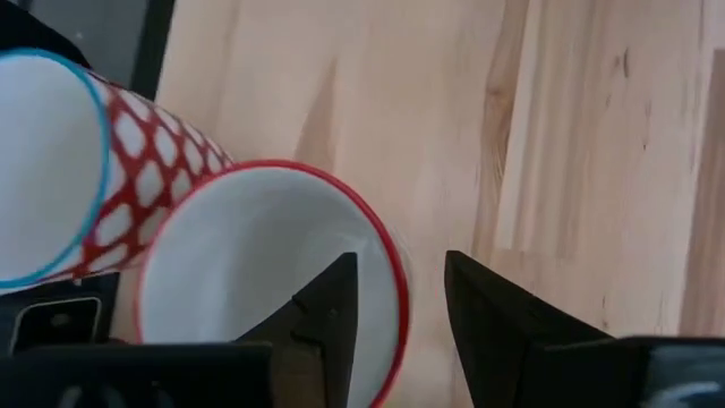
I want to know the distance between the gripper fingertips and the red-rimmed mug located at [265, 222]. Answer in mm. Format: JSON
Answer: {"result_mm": 56}
